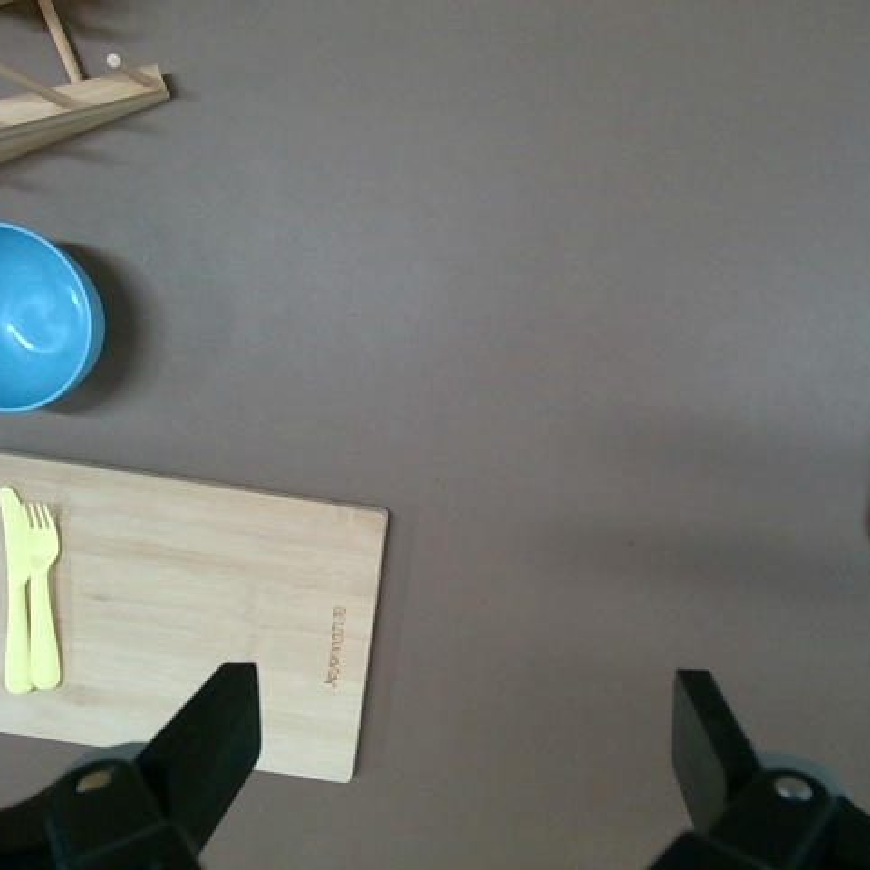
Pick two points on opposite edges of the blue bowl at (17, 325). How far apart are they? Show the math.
Actual size ≈ 13.5 cm
Edge pixels: (15, 225), (15, 410)
Size in the image = 410 − 225 = 185 px
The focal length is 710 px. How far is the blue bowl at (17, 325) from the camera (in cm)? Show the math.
Depth = focal length × actual size / size in the image = 710 × 13.5 / 185 = 51.8 cm
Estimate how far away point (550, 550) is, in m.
0.582
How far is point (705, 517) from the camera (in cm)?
58.0
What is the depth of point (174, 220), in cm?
54.6
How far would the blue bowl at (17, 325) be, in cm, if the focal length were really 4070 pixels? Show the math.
Depth = focal length × actual size / size in the image = 4070 × 13.5 / 185 = 297.0 cm
